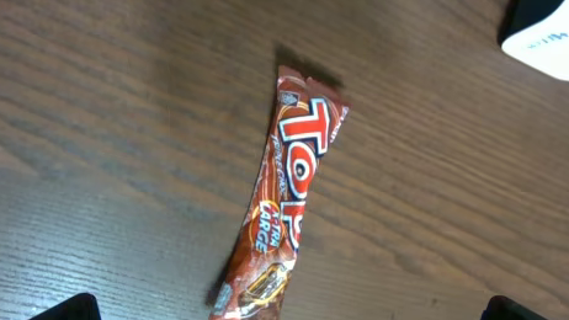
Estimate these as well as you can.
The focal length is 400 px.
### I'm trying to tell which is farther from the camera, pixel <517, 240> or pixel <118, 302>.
Pixel <517, 240>.

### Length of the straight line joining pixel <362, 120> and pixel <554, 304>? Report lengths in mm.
253 millimetres.

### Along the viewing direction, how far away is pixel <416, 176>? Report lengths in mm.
296 millimetres.

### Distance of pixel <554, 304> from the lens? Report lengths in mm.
346 millimetres.

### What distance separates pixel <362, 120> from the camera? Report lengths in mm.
280 millimetres.

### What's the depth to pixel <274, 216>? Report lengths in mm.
248 millimetres.

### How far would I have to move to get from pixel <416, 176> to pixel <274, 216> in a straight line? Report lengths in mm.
117 millimetres.

